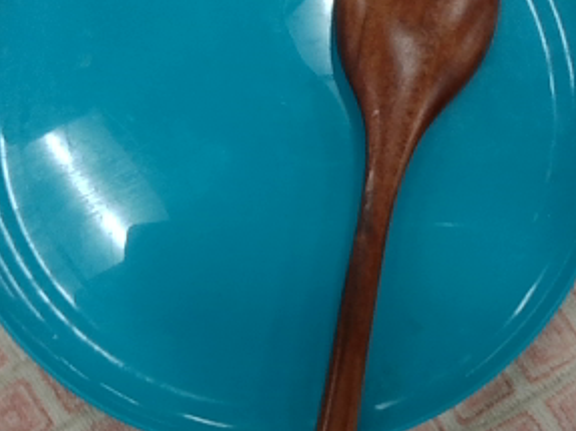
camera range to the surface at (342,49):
15.7 cm
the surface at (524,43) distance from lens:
16.3 cm
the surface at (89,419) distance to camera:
17.4 cm
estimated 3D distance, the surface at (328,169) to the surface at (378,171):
1.8 cm
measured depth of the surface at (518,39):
16.3 cm
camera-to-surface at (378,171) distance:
15.1 cm
